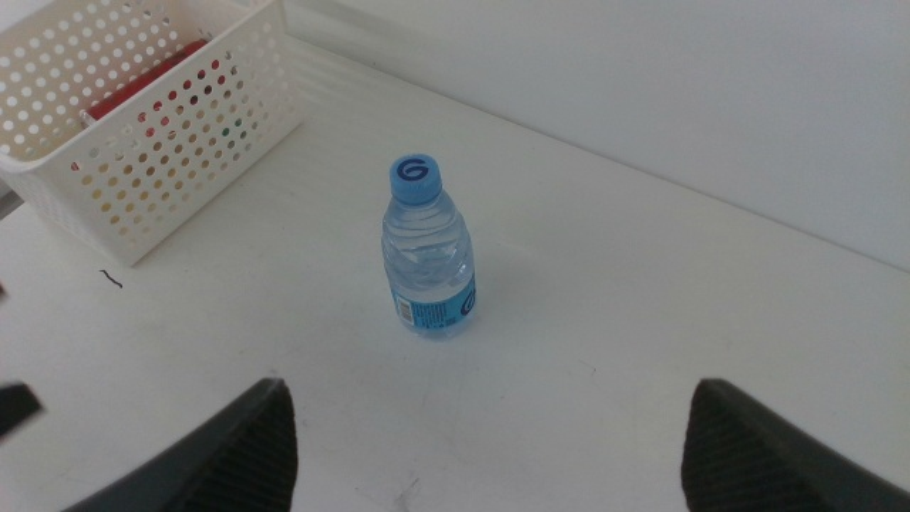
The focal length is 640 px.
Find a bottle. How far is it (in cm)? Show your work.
Location: (428, 251)
Opposite edges: (383, 251), (469, 241)
Size in pixels = √((469 - 383)² + (251 - 241)²) = 87 px
True size ≈ 6.0 cm
Distance from the camera = focal length · true size / size in pixels = 640 · 6.0 / 87 = 44.1 cm
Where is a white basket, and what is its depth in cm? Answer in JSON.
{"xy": [121, 177], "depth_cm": 50.7}
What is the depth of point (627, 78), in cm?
55.5
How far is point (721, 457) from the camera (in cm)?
10.3
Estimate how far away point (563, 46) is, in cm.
56.8
